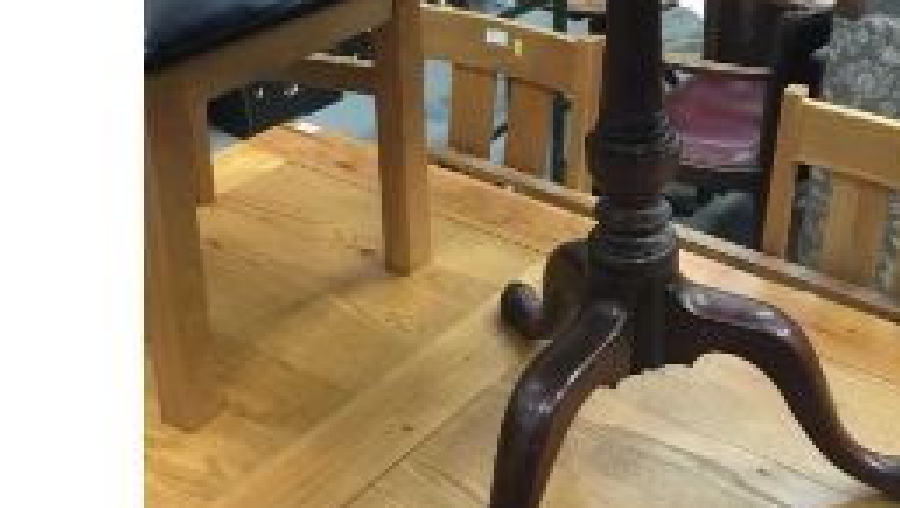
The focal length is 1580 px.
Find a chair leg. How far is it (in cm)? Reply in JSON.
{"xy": [176, 264], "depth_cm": 156.4}
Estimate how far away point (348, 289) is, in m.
1.870
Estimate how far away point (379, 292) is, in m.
1.867
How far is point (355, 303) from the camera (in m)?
1.844
